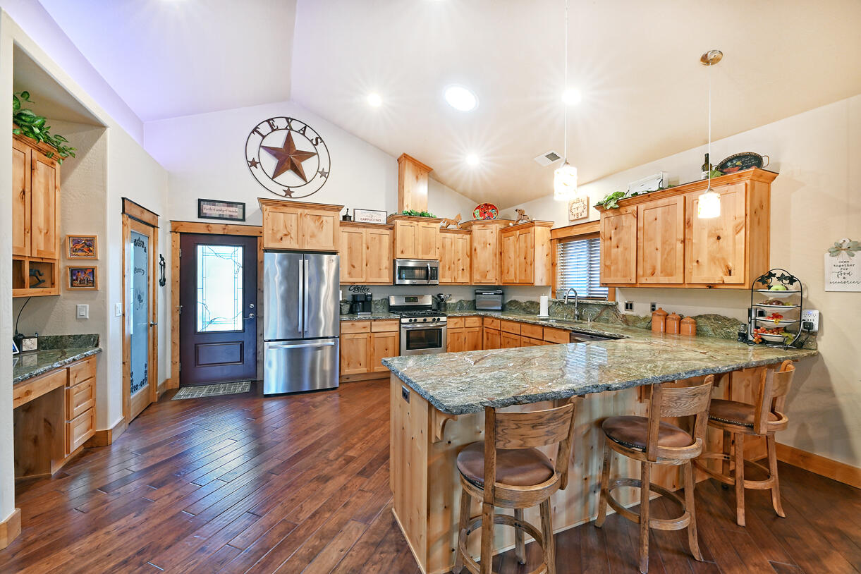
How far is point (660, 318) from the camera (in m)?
3.328
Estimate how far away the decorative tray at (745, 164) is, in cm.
286.3
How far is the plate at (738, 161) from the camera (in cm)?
286.3
